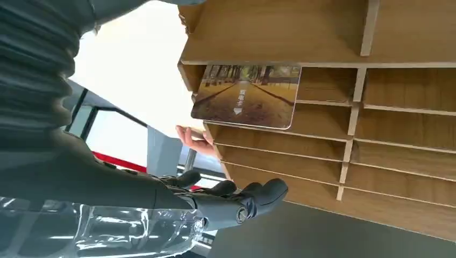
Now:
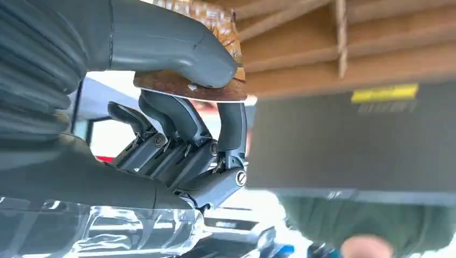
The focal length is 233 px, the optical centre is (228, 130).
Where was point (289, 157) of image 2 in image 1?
[258, 243]
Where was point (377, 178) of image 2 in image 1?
out of view
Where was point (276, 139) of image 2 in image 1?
[251, 218]
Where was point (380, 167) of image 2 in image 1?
out of view
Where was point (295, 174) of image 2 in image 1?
out of view
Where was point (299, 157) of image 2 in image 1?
[268, 247]
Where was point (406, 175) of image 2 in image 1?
out of view
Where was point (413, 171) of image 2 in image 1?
out of view
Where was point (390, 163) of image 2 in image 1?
out of view
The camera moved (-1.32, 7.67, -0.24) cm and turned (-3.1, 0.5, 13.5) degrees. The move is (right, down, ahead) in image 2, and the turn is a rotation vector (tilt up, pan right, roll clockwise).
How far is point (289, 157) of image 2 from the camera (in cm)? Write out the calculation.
Match in image 1: (258, 243)
Lens distortion: small
With the camera's turn undone = (258, 243) rotated by (3.1, -0.5, -13.5) degrees = (279, 218)
Shift in y = 218 − 157 = 61 px
Pixels from centre = 218 − 130 = 88 px
Depth = (focal length × move down − pixels from centre × move ahead) ÷ shift = (233 × 7.67 − 88 × (-0.24)) ÷ 61 = (1787.11 − (-21.12)) ÷ 61 = 1808.23 ÷ 61 = 29.6 cm
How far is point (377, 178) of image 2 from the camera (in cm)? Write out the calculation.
Match in image 1: out of view, so can't triangulate
Estimated depth ≈ 24.8 cm
